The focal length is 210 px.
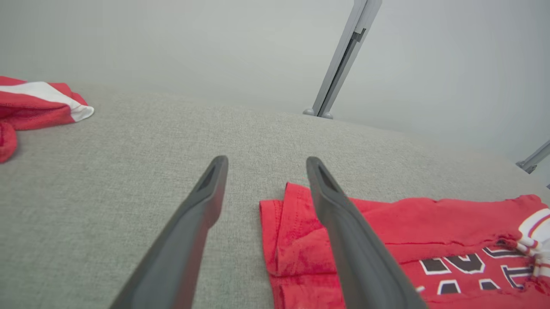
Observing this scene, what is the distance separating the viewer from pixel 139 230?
6.18 inches

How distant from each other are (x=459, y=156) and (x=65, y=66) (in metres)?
0.99

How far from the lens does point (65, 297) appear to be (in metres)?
0.12

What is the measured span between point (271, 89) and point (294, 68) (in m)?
0.09

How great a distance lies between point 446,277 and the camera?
0.18 m

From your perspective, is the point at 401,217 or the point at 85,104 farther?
the point at 85,104

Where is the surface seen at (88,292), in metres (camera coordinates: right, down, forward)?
(-0.115, 0.089, 0.122)

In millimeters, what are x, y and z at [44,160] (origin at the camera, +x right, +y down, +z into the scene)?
(-213, 11, 184)

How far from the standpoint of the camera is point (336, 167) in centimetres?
27.0

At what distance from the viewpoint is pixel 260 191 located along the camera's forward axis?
21.0 centimetres

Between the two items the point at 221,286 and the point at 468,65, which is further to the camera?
the point at 468,65

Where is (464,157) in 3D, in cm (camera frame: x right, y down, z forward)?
(37.9, 1.8, 40.3)

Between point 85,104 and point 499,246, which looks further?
point 85,104

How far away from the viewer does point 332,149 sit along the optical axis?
0.992 feet

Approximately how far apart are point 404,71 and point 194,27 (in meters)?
0.62

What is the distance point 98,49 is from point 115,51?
0.04m

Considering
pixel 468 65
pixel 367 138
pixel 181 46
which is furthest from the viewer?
pixel 468 65

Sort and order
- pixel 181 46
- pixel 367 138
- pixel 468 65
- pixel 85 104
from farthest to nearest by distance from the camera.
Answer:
pixel 468 65, pixel 181 46, pixel 367 138, pixel 85 104

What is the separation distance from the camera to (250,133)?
0.29m

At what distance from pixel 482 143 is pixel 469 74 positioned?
38.0 cm

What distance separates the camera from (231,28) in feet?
1.76

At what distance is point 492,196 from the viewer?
0.31 metres

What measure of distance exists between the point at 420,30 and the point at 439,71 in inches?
6.50
